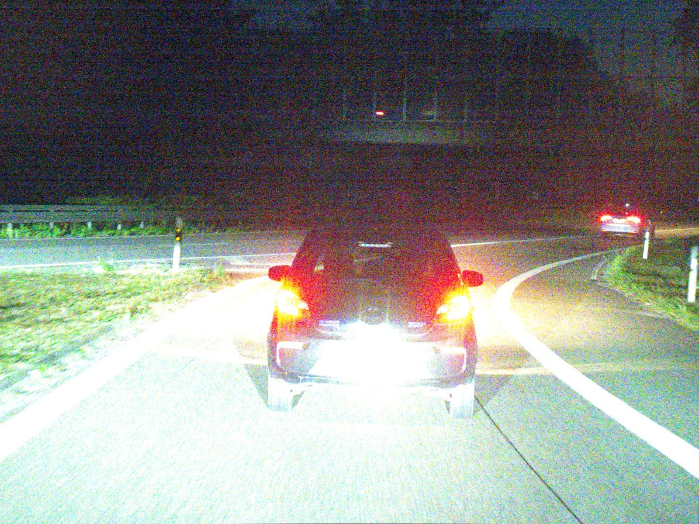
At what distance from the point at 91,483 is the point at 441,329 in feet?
9.78

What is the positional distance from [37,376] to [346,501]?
5.51m

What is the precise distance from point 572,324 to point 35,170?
56.1 m

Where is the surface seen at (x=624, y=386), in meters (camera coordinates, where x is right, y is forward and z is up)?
(2.69, 14.63, -1.21)

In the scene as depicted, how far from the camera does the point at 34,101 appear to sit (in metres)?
69.2

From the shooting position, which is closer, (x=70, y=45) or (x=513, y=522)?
(x=513, y=522)

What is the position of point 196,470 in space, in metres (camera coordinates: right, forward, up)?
(-0.92, 9.04, -1.25)

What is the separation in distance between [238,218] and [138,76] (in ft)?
74.9

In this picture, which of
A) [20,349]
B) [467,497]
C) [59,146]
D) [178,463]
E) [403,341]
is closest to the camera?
[467,497]

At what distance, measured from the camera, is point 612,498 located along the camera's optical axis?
8575 millimetres

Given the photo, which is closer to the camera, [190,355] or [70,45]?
[190,355]

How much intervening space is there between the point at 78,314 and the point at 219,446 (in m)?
9.45

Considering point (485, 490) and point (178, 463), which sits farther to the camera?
point (178, 463)

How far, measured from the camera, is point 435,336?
410 inches

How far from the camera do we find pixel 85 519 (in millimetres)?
7601

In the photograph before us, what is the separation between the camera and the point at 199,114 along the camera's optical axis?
79063 millimetres

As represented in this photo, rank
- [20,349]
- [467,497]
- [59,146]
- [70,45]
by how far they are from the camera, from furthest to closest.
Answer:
1. [59,146]
2. [70,45]
3. [20,349]
4. [467,497]

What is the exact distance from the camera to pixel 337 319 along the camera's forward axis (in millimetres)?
10382

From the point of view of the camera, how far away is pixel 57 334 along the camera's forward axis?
16.4 metres

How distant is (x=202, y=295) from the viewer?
76.5 feet

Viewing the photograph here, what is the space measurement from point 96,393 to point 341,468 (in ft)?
12.6

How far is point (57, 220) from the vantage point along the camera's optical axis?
147 feet

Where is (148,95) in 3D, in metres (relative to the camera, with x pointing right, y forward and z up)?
(-10.29, 76.53, 8.44)
